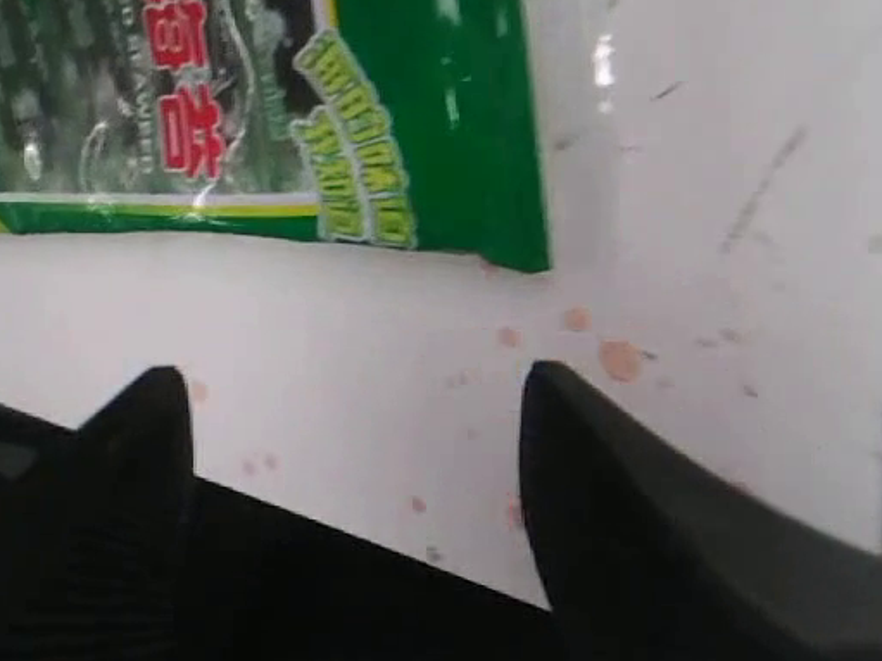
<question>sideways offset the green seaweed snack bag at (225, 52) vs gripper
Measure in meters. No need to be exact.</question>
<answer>Left by 0.03 meters.</answer>
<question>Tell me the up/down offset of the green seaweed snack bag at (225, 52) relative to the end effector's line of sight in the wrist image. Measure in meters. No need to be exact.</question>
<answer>Up by 0.04 meters.</answer>
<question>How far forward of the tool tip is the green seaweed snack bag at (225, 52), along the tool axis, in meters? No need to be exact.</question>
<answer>0.13 meters.</answer>
